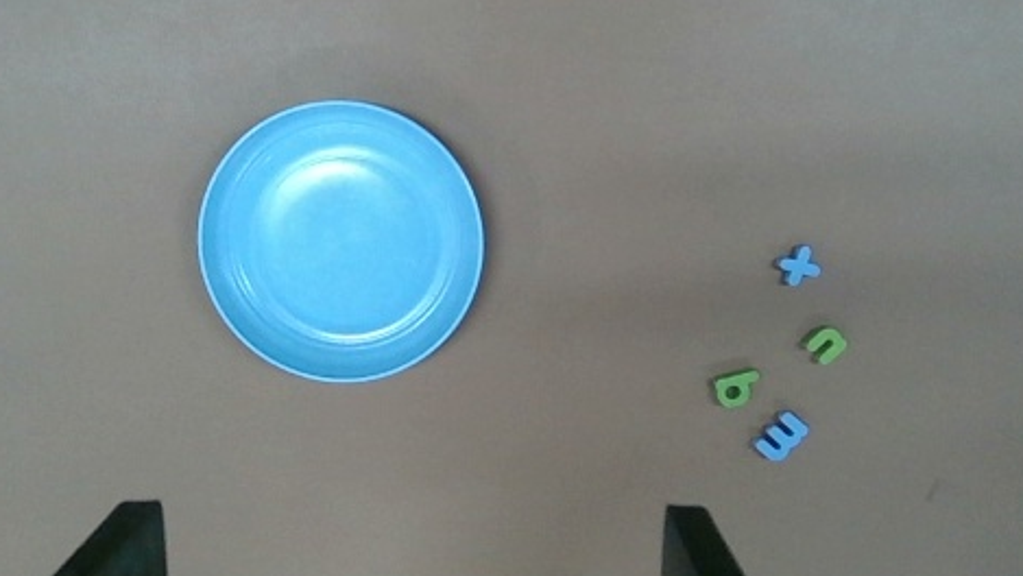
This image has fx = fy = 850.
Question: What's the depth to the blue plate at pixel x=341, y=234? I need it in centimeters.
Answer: 61.0 cm.

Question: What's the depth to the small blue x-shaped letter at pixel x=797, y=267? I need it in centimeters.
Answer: 61.4 cm.

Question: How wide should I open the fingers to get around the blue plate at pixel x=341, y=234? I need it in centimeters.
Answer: 19.9 cm.

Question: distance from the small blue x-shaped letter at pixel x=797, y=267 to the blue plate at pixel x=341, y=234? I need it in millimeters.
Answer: 332 mm.

